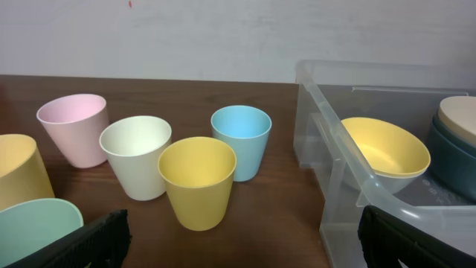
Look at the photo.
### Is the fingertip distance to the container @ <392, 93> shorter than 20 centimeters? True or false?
false

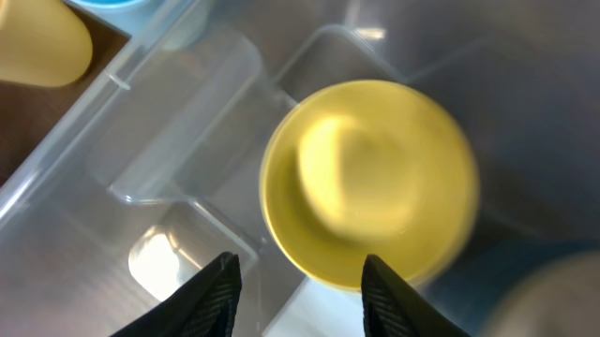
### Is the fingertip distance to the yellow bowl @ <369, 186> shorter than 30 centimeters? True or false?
true

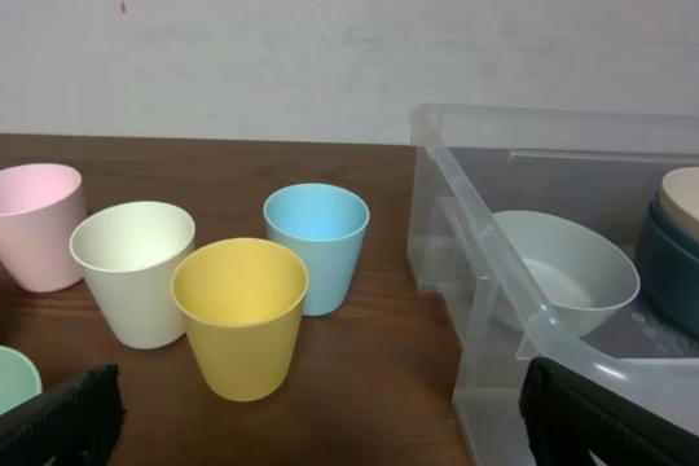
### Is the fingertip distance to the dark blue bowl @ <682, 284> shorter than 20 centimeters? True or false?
false

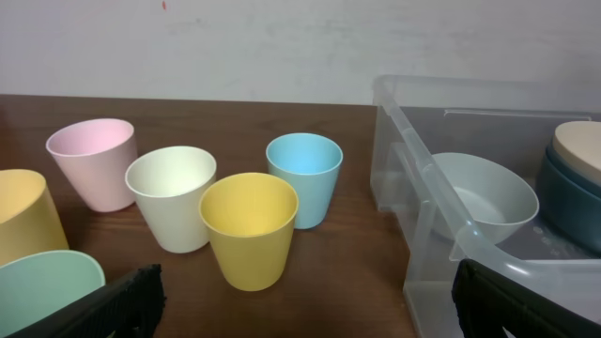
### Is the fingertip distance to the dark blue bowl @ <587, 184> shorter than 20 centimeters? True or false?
false

